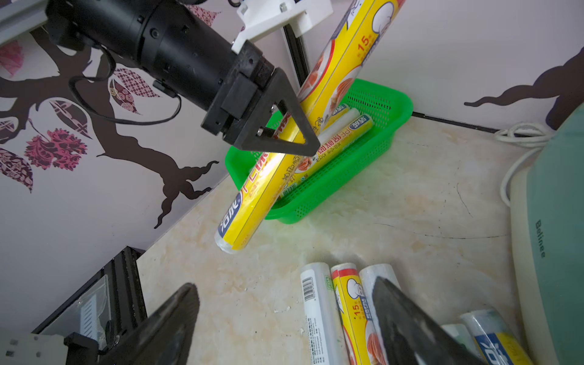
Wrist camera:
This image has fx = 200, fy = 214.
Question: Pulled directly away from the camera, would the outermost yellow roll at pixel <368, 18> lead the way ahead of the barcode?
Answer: No.

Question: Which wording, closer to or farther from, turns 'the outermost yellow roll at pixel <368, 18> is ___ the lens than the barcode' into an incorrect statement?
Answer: Farther from.

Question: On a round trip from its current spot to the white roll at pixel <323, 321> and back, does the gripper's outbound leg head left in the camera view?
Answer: No.

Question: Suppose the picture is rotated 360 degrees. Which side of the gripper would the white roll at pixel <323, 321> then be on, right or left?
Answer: Right.

